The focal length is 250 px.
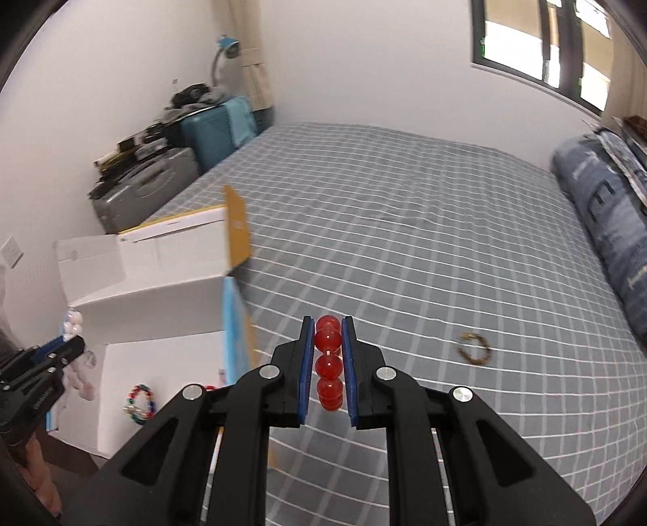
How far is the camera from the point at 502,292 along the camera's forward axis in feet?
1.340

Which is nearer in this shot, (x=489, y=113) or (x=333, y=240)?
(x=333, y=240)

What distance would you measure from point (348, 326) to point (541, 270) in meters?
0.604

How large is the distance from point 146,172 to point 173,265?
0.506 meters

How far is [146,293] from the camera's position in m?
0.276

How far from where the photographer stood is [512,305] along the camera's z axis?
0.382 metres

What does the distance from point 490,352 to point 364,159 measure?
75.1 centimetres

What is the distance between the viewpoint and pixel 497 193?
0.683m

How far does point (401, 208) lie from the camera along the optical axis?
63.4 centimetres

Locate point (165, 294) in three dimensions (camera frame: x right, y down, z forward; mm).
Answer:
(-227, 42, 286)

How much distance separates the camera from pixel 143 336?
1.082ft

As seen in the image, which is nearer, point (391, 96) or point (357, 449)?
point (357, 449)

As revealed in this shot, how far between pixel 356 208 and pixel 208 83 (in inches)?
43.98

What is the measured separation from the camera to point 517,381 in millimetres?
271

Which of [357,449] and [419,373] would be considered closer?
[357,449]

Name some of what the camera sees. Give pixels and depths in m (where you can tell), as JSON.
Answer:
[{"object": "dark gold bracelet", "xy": [473, 347]}, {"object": "box", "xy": [161, 291], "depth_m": 0.282}, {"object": "blue folded quilt", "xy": [598, 211]}, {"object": "multicoloured bead bracelet", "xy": [139, 398]}, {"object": "red bead bracelet", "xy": [328, 364]}, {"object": "grey checked bedsheet", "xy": [404, 242], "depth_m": 0.531}]

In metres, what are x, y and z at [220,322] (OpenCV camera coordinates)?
(-0.170, 0.092, 0.353)

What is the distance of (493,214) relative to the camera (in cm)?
61.2
